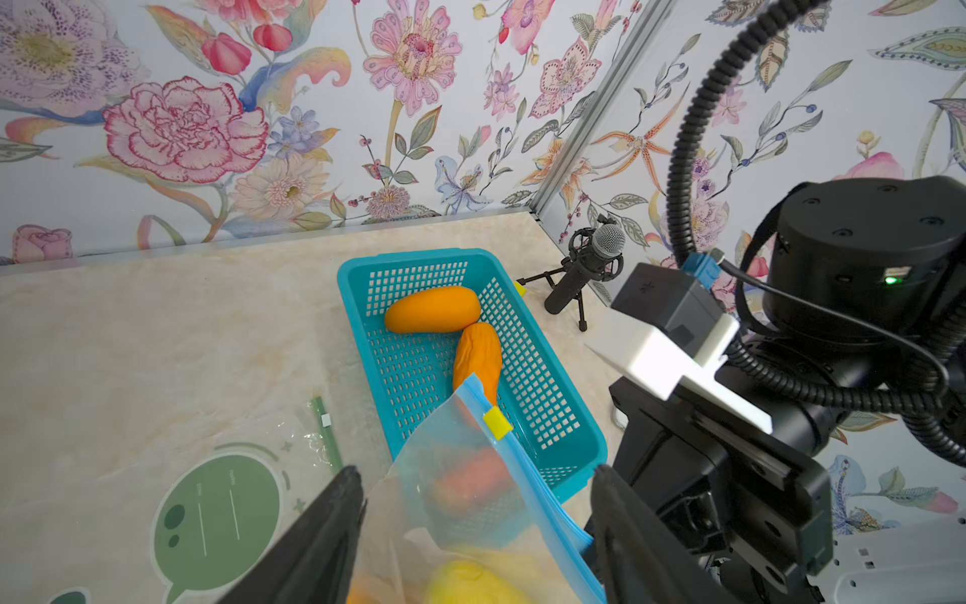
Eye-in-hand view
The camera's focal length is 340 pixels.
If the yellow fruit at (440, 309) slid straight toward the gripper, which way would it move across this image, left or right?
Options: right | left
right
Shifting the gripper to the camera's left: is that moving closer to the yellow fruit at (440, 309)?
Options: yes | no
yes
